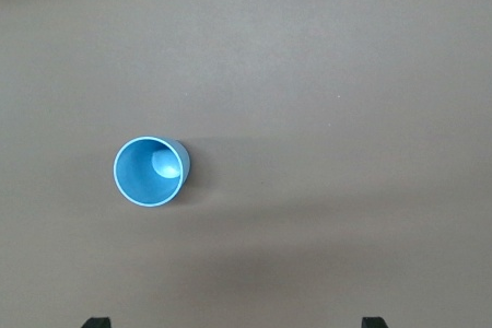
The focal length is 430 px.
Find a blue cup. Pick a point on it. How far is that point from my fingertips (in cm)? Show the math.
Where the fingertips would meet: pixel (238, 326), depth ~ 16.4 cm
Blue cup: pixel (153, 164), depth ~ 57.5 cm
Ahead = object depth - fingertip depth = 57.5 - 16.4 = 41.1 cm
Right of the fingertips ~ -14.0 cm
Down from the fingertips ~ -6.5 cm
Total distance = sqrt(ahead**2 + right**2 + down**2) = sqrt(41.1**2 + (-14.0)**2 + (-6.5)**2) = 43.9 cm
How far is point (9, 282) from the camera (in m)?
0.605
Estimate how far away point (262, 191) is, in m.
0.584
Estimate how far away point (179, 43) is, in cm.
55.5
